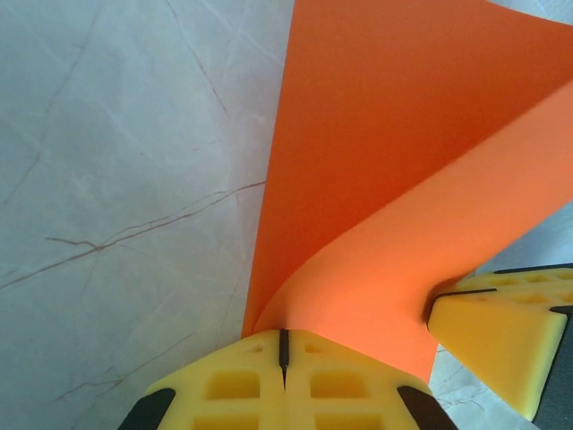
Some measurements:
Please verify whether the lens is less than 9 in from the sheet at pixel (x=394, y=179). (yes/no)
Yes.
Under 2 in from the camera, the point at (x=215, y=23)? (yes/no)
No.
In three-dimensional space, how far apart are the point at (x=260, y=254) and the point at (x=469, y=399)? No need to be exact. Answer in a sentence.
The distance from the point at (x=260, y=254) to the point at (x=469, y=399) is 7 in.
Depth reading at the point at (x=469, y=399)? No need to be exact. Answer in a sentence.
In this image, the depth of the point at (x=469, y=399) is roughly 7 in.
